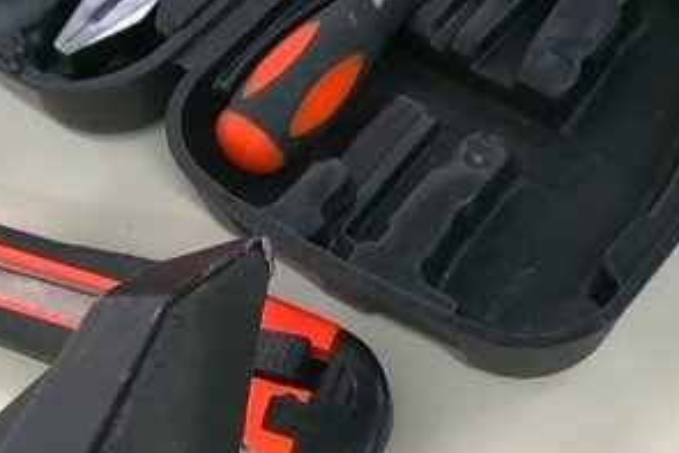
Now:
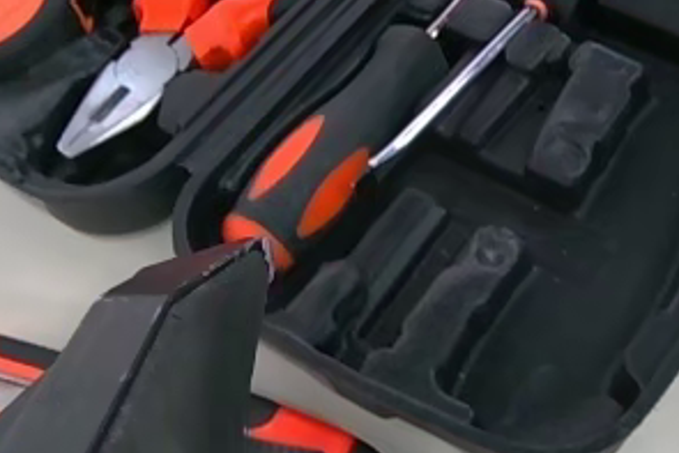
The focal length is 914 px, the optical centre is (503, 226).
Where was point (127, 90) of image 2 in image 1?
out of view
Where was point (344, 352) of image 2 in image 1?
[332, 246]
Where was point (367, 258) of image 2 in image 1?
[357, 160]
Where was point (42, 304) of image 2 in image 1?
[37, 196]
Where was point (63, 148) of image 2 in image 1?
[60, 45]
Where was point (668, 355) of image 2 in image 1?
[648, 256]
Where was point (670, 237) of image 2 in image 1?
[655, 151]
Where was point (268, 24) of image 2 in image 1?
out of view
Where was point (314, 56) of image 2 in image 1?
out of view
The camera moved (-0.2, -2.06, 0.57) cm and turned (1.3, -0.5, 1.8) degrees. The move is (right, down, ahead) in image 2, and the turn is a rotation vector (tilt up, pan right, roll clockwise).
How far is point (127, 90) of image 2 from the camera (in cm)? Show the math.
Same point in image 1: out of view, so can't triangulate
Depth by eye ≈ 27.6 cm
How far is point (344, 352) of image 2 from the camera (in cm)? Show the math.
Same point in image 1: (332, 246)
Lens distortion: small
With the camera's turn undone = (332, 246) rotated by (-1.3, 0.5, -1.8) degrees = (341, 272)
Parallax in y = 272 - 352 = -80 px
Pixels from centre = 272 - 226 = 46 px
Depth = (focal length · move down - pixels from centre · move ahead) / parallax = (914 · (-2.06) - 46 · 0.57) / (-80) = (-1882.84 - 26.22) / (-80) = -1909.06 / (-80) = 23.9 cm
